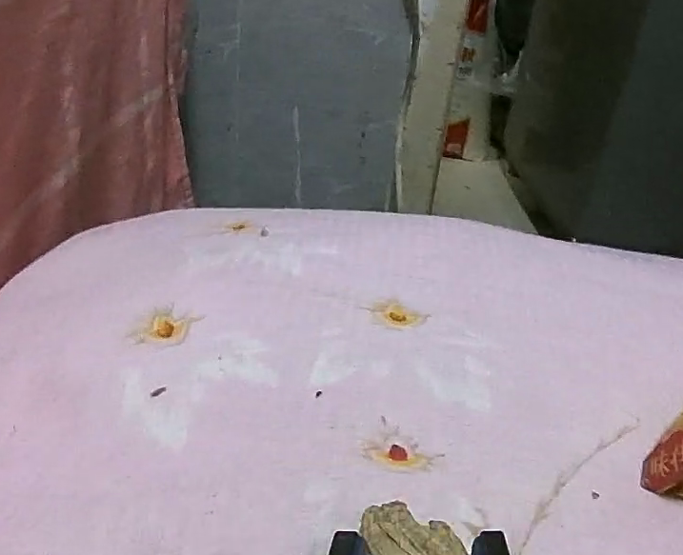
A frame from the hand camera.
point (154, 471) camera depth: 12cm
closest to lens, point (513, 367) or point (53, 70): point (513, 367)
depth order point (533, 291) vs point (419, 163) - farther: point (419, 163)
